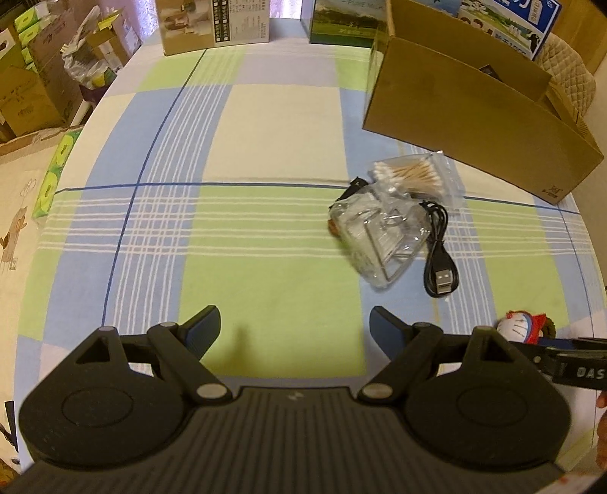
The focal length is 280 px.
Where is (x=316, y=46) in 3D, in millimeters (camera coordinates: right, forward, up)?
(37, 406, 339)

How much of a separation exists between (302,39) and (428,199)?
1.221ft

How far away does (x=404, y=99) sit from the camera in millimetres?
258

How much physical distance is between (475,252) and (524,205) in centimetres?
14.6

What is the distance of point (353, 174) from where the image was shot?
0.28m

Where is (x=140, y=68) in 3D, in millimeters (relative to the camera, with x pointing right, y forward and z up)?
(-261, 356, 291)

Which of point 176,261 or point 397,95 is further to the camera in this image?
point 397,95

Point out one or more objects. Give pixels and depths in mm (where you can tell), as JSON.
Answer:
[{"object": "open cardboard box", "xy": [474, 113], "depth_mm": 239}, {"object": "toy", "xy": [522, 323], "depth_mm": 183}, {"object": "clear plastic container", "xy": [375, 239]}, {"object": "black USB cable", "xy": [440, 262]}]

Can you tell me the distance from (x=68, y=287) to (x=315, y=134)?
1.017 ft

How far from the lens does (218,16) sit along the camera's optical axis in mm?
332

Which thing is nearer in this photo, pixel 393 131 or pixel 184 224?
pixel 184 224

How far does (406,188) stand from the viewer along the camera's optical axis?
0.837 feet

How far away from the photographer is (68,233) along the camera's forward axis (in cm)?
22.9

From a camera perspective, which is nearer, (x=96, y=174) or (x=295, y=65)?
(x=96, y=174)

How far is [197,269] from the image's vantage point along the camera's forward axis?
0.23 m

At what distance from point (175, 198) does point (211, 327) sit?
0.18 metres

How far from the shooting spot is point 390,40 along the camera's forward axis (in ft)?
0.66

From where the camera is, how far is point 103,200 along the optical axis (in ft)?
0.82
